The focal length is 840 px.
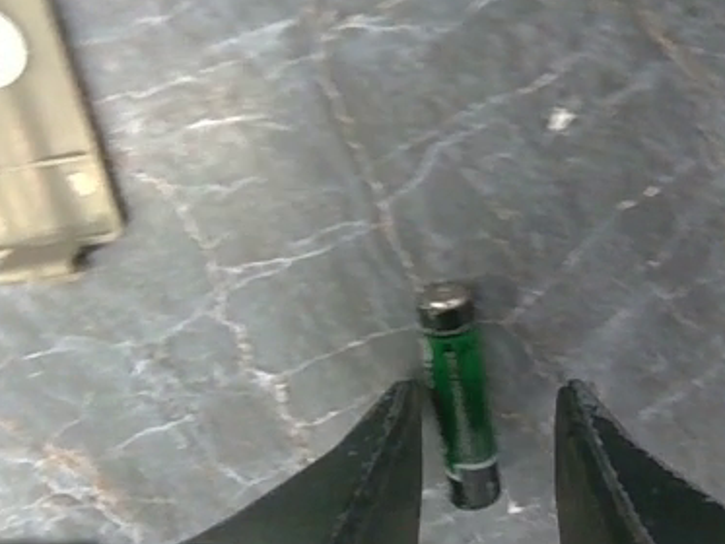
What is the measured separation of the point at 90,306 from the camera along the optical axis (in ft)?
0.478

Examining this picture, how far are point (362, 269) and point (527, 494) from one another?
0.059 metres

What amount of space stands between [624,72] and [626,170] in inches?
0.63

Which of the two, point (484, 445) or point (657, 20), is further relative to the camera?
point (484, 445)

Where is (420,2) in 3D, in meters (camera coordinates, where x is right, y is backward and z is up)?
(0.009, -0.124, 0.039)

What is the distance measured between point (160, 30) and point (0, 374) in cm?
6.5

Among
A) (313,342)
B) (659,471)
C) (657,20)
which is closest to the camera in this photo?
(659,471)

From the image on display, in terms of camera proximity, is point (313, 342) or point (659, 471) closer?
point (659, 471)

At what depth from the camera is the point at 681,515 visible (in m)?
0.081

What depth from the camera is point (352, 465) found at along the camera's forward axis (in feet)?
0.336

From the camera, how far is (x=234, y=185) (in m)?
0.136

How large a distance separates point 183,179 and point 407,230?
3.5cm

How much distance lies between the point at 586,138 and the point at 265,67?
50mm

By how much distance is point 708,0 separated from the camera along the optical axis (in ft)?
0.400

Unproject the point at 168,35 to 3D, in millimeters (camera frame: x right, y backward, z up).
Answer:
(-27, -127, 34)

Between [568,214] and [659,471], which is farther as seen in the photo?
[568,214]

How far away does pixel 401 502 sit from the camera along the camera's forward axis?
0.105m

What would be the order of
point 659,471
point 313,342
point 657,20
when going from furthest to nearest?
1. point 313,342
2. point 657,20
3. point 659,471

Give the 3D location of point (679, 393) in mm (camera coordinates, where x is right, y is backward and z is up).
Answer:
(60, -152, -23)

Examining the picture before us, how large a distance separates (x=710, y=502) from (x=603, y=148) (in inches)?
2.55

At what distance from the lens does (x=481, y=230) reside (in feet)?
0.455

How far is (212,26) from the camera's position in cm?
12.6

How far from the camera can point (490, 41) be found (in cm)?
12.6
